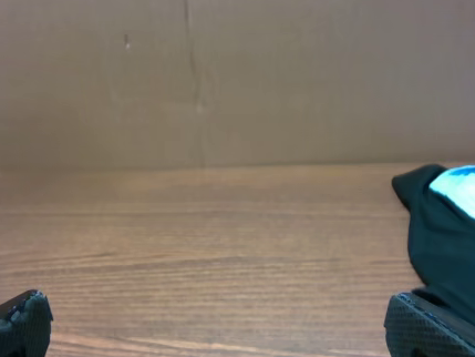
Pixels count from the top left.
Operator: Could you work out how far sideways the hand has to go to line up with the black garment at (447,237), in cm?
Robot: 24.6 cm to the right
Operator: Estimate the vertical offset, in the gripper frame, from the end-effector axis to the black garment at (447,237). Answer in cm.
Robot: 14.5 cm down
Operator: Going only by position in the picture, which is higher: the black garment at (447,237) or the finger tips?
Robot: the black garment at (447,237)
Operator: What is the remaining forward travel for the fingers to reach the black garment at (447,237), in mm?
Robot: about 252 mm
